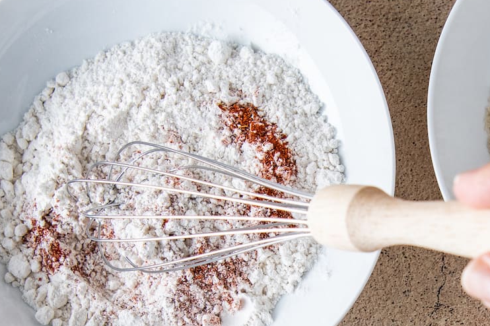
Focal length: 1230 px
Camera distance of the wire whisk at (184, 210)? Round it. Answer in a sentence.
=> Its depth is about 21 in.
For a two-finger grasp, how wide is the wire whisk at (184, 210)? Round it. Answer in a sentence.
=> It's about 2 in across.
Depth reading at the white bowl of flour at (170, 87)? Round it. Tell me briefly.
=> Looks like 21 in.
